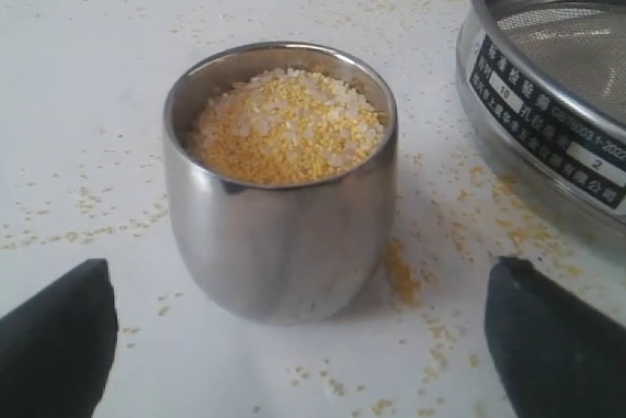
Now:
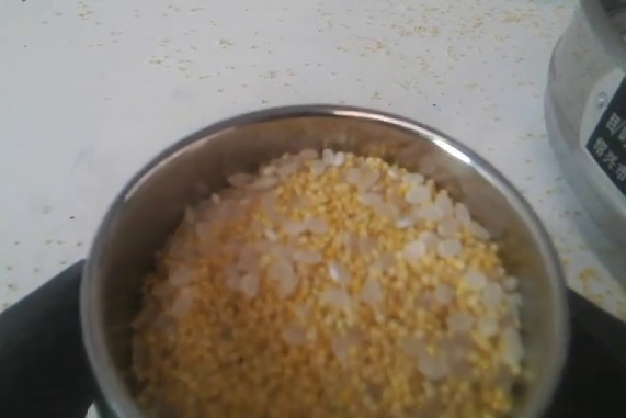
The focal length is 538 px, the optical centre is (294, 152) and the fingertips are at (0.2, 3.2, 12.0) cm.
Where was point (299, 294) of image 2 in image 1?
[270, 135]
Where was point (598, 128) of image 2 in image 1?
[475, 67]
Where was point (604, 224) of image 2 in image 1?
[485, 137]
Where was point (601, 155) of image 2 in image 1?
[476, 84]
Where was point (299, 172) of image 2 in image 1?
[273, 80]
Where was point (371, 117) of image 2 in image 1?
[314, 48]
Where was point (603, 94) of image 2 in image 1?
[477, 44]
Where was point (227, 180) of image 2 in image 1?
[232, 85]
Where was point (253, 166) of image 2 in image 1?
[246, 78]
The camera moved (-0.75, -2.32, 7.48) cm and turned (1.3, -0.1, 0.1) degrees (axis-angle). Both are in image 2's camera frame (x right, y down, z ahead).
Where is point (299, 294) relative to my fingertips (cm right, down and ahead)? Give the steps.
Same point in image 1: (270, 135)
Lens distortion: small
With the camera's turn undone = (270, 135) rotated by (-1.3, 0.1, -0.1) degrees = (271, 147)
Shift in y = 147 - 294 = -147 px
Pixels from centre = 147 - 152 = -5 px
Depth = (focal length × move down - pixels from centre × move ahead) / shift = (538 × (-2.32) - (-5) × 7.48) / (-147) = (-1248.16 - (-37.4)) / (-147) = -1210.76 / (-147) = 8.2 cm
Right of the camera = (x - centre x) × depth / focal length = (299 - 294) × 8.2 / 538 = 0.1 cm
Down from the camera = (y - centre y) × depth / focal length = (294 - 152) × 8.2 / 538 = 2.2 cm
Offset = (right, down, depth) - fingertips = (0.1, 2.2, 8.2) - (0.2, 3.2, 12.0) = (-0.1, -1.0, -3.8) cm
Between the fingers? no
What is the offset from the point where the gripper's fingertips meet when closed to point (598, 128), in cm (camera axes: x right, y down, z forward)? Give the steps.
Same point in image 1: (475, 67)
Lens distortion: small
With the camera's turn undone = (475, 67) rotated by (-1.3, 0.1, -0.1) degrees = (475, 79)
Shift in x = 475 - 598 = -123 px
Pixels from centre = 475 - 294 = 181 px
Depth = (focal length × move right - pixels from centre × move ahead) / shift = (538 × (-0.75) - 181 × 7.48) / (-123) = (-403.5 - 1353.88) / (-123) = -1757.38 / (-123) = 14.3 cm
Right of the camera = (x - centre x) × depth / focal length = (598 - 294) × 14.3 / 538 = 8.1 cm
Down from the camera = (y - centre y) × depth / focal length = (128 - 152) × 14.3 / 538 = -0.6 cm
Offset = (right, down, depth) - fingertips = (8.1, -0.6, 14.3) - (0.2, 3.2, 12.0) = (7.9, -3.8, 2.3) cm
Between the fingers? no
